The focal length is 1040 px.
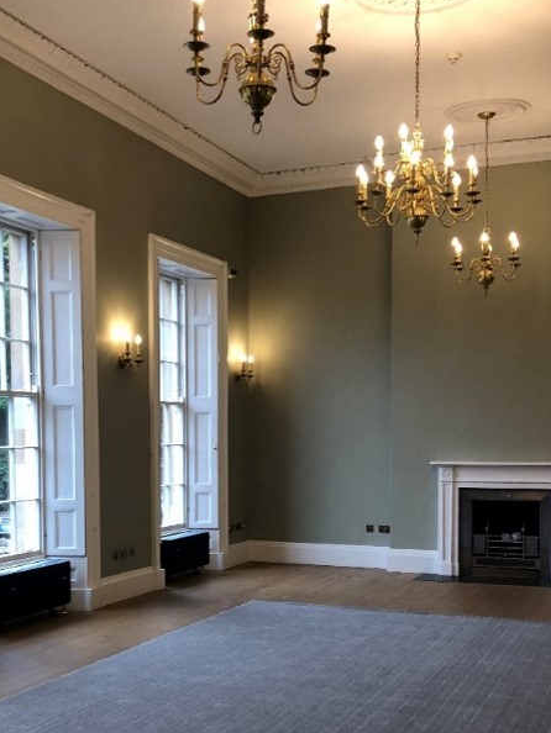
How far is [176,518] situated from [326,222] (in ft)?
11.4

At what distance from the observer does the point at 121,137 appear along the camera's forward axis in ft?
28.9

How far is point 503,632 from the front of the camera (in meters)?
7.21

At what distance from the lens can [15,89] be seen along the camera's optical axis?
290 inches

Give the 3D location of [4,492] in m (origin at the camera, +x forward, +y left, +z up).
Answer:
(7.59, 2.02, -0.94)

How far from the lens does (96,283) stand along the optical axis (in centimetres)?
829

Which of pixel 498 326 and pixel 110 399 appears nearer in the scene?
pixel 110 399

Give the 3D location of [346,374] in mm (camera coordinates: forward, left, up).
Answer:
(10976, -733, -94)

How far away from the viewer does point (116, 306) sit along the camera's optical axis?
860 centimetres

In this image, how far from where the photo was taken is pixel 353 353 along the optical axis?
1096cm

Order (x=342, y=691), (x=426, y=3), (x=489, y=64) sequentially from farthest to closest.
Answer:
(x=489, y=64) → (x=426, y=3) → (x=342, y=691)

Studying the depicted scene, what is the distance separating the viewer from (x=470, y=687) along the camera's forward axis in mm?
5608

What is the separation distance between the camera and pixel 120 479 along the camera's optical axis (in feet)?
28.0

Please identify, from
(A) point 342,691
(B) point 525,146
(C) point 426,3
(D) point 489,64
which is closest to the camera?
(A) point 342,691

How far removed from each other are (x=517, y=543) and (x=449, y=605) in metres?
1.94

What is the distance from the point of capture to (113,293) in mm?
8547

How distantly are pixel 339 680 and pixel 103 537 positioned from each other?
10.1ft

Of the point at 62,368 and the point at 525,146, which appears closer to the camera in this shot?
the point at 62,368

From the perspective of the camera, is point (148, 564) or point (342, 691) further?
point (148, 564)

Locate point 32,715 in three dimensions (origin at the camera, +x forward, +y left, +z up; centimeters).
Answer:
(494, 120, -172)

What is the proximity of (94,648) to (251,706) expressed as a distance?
178 centimetres

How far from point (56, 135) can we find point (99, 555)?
324 cm

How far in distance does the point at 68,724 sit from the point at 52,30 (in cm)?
470
